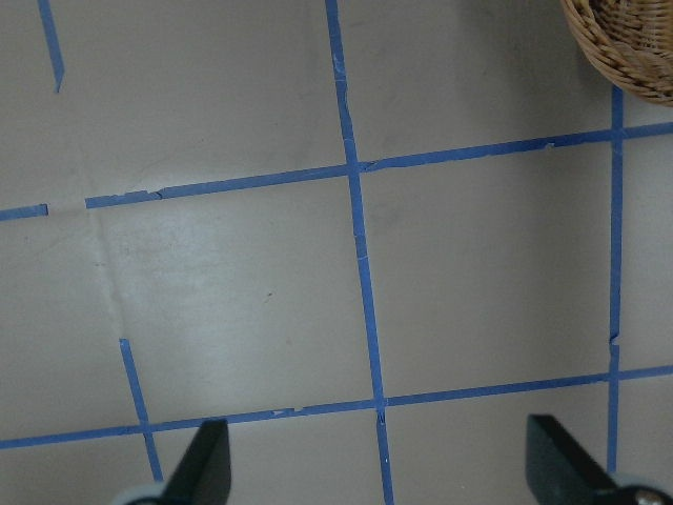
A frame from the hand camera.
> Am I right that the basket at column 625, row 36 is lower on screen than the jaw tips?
No.
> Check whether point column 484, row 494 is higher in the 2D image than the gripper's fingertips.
No.
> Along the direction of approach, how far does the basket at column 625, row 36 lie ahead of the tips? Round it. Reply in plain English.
Looking down the gripper's axis, the fingertips are behind the basket at column 625, row 36 by 26 cm.
